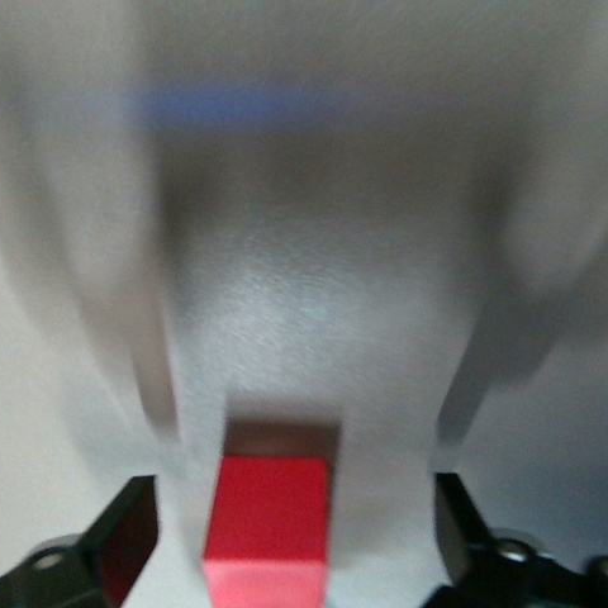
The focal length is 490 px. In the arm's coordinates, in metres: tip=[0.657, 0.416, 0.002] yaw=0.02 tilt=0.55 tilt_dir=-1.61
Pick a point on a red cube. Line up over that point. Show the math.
Red cube: pixel (266, 527)
Going straight down, the gripper lands at: (296, 484)
Gap right in the picture ≈ -0.007 m
Gap up in the picture ≈ 0.007 m (as if seen from straight overhead; perspective puts the point's pixel below the landing spot)
Picture right, in the arm's axes = (cos(yaw), sin(yaw)) = (cos(0.02), sin(0.02)) = (1.000, 0.020)
Picture up, in the arm's axes = (-sin(yaw), cos(yaw)) = (-0.020, 1.000)
Move = gap right * picture right + gap up * picture up = -0.007 * (1.000, 0.020) + 0.007 * (-0.020, 1.000) = (-0.007, 0.007) m
Goal = tip + move = (0.657, 0.416) + (-0.007, 0.007) = (0.650, 0.423) m
Distance to move = sqrt((-0.007)^2 + 0.007^2) = 0.010 m
Lined up before moving (within 0.02 m)? 0.010 < 0.02, so yes
